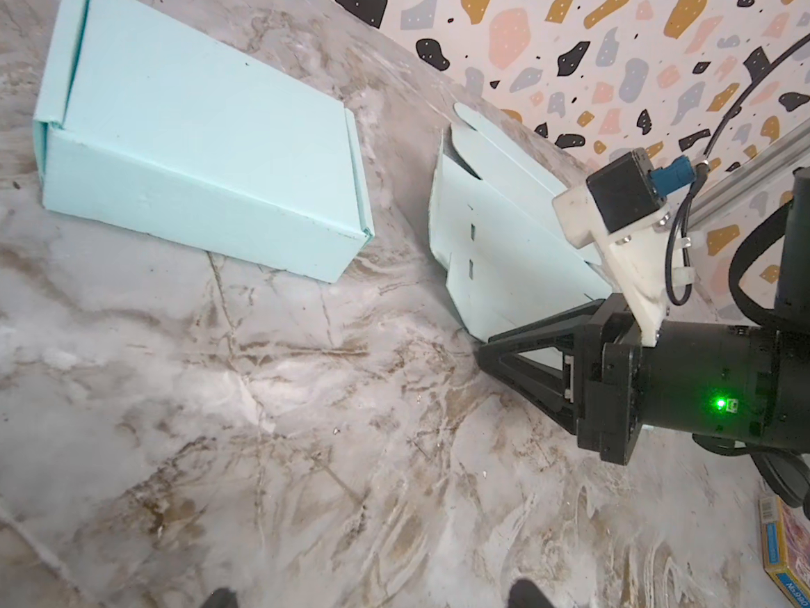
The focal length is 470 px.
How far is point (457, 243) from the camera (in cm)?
36.5
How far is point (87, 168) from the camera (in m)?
0.197
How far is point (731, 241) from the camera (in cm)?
78.1
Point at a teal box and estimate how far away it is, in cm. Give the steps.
Position in the image: (188, 147)
Edge pixels: (41, 86), (363, 169)
Size in the image = sqrt((363 - 41)^2 + (169 - 86)^2) = 333 px
Physical size ≈ 15.9 cm
Depth = focal length * physical size / size in the image = 470 * 15.9 / 333 = 22.4 cm
